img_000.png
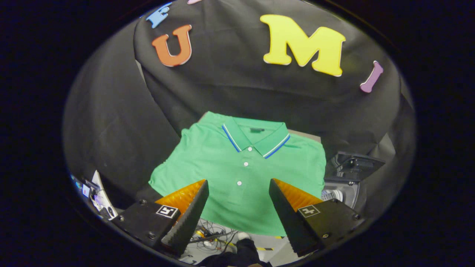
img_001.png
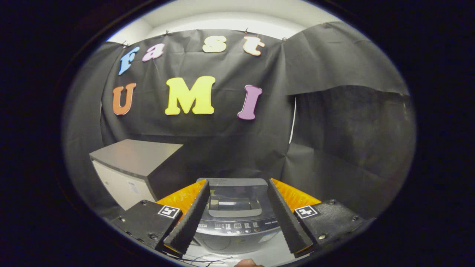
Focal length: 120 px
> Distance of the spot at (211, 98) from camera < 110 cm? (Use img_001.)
Yes.
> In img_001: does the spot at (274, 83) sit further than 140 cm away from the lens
No.
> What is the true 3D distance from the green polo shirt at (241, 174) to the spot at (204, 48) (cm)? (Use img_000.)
66.6 cm.
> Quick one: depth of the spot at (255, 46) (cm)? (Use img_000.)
38.8 cm.
